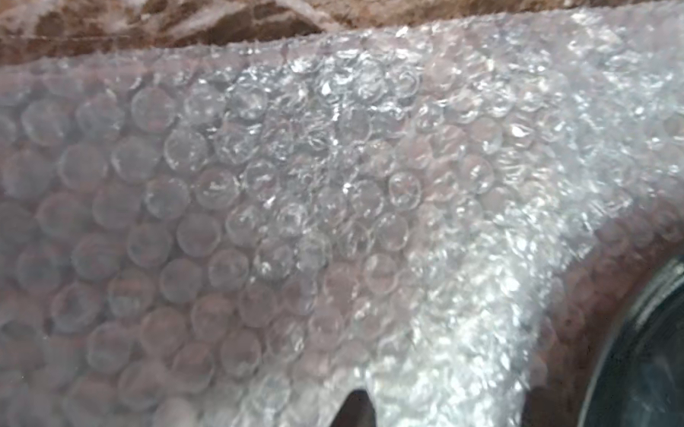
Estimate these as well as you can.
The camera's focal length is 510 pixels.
Question: How far is point (452, 144) from where the picture was taken?
Answer: 15.1 cm.

Question: How far is point (363, 99) from where the picture was taken?
Answer: 14.7 cm.

Question: How far is point (599, 352) from where the picture was taken?
Answer: 14.5 cm.

Question: How far is point (411, 337) from where the picture was taken?
Answer: 14.9 cm.

Question: How far is point (205, 168) from where the picture was taken?
Answer: 14.1 cm.

Question: How far is point (205, 422) from where the picture was taken?
Answer: 14.2 cm.

Question: What's the range from the camera to point (31, 412)?
Answer: 13.7 cm.

